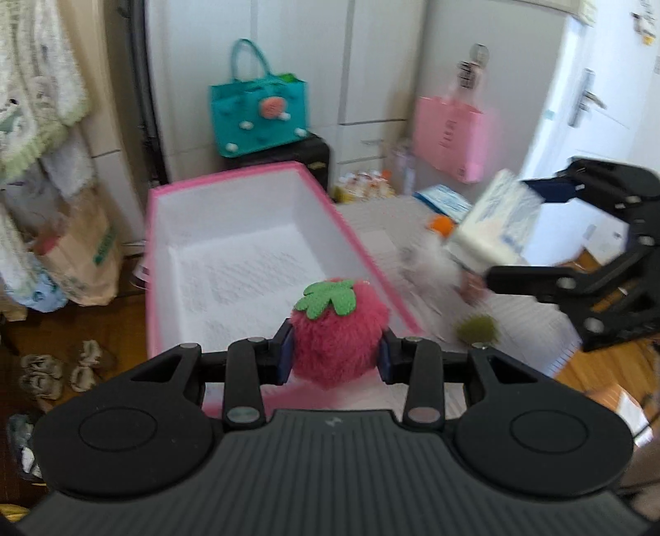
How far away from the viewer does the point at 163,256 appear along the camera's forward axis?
32.5 cm

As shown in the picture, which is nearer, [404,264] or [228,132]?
[404,264]

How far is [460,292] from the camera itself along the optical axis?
398 millimetres

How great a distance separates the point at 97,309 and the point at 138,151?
2.252 feet

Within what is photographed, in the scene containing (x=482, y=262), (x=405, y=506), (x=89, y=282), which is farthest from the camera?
(x=89, y=282)

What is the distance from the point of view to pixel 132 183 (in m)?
1.015

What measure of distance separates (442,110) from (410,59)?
316mm

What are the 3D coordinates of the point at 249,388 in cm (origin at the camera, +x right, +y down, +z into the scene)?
(-2.1, 3.5, 7.2)

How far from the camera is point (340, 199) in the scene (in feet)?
4.477

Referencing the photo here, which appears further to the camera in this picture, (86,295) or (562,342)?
(86,295)

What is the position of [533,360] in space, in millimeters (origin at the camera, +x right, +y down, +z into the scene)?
(269, 142, 328)

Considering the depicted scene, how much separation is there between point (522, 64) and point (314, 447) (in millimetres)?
1063

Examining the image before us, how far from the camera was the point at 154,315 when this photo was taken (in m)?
0.218

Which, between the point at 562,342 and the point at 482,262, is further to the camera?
the point at 562,342

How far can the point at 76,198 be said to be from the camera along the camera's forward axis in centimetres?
79.0

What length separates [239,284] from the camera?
0.379 m

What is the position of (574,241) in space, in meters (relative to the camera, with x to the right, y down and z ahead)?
(1.321, -0.069, 1.295)

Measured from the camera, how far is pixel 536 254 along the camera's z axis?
1.225 meters

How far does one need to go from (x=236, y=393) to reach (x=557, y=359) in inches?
17.44

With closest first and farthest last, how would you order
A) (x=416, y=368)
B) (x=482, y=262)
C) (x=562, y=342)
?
(x=416, y=368), (x=482, y=262), (x=562, y=342)

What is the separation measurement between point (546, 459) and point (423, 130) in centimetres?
122.3

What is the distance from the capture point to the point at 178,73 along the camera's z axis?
75.2cm

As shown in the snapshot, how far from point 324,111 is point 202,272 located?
932mm
